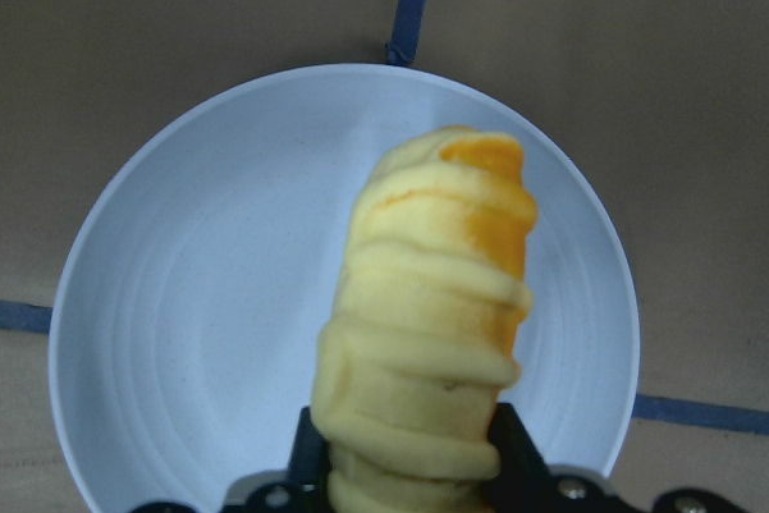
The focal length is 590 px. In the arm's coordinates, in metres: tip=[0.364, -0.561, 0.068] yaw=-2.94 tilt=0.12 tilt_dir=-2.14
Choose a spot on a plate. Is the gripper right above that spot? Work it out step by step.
Plate: pixel (198, 282)
Where the gripper would land: (407, 442)
Offset right in the image ≈ -0.067 m
Offset up in the image ≈ 0.039 m
Image right, in the arm's axes = (cos(yaw), sin(yaw)) = (cos(-2.94), sin(-2.94)) = (-0.980, -0.200)
Image up, in the arm's axes = (-sin(yaw), cos(yaw)) = (0.200, -0.980)
Move = offset right · image right + offset up · image up = -0.067 · (-0.980, -0.200) + 0.039 · (0.200, -0.980) = (0.073, -0.025) m
New position = tip + move = (0.364, -0.561) + (0.073, -0.025) = (0.437, -0.586) m
Distance to move = √(0.073² + (-0.025)²) = 0.077 m
Lined up (within 0.02 m)? 0.077 ≥ 0.02, so no
